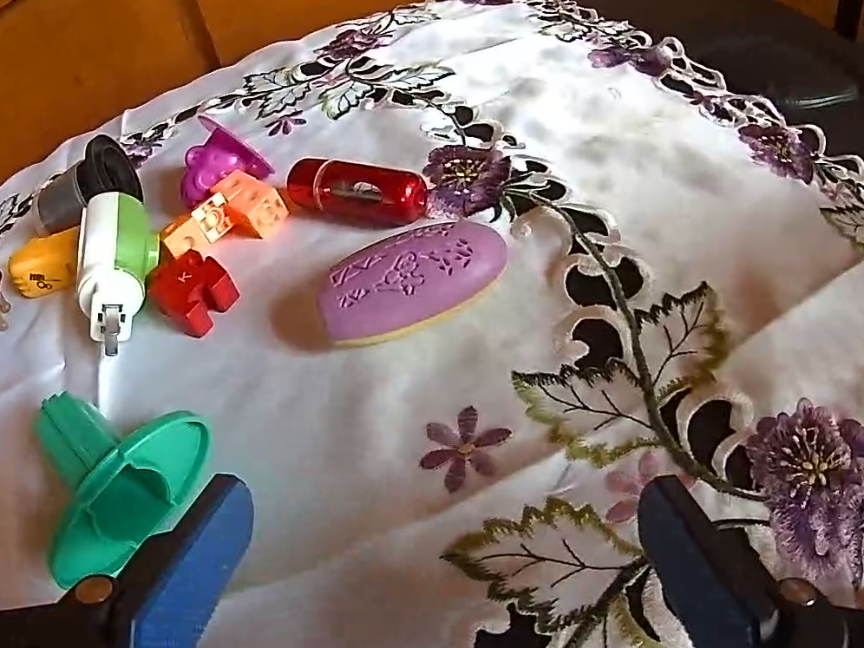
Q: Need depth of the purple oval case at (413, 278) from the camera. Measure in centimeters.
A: 18.6
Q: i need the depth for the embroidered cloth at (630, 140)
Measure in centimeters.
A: 26.7
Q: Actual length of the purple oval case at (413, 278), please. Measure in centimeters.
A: 7.3
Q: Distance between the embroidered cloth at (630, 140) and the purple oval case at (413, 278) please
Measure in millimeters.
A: 164
